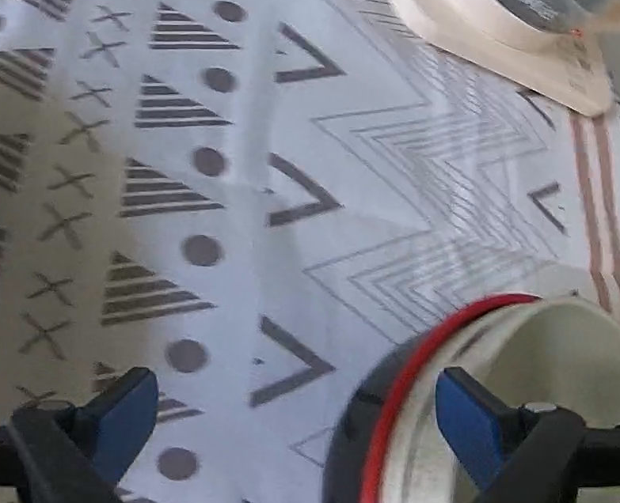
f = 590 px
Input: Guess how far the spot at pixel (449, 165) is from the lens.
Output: 342mm
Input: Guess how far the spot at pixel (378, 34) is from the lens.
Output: 339mm
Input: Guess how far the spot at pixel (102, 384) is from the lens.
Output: 222mm
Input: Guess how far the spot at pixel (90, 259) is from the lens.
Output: 231mm
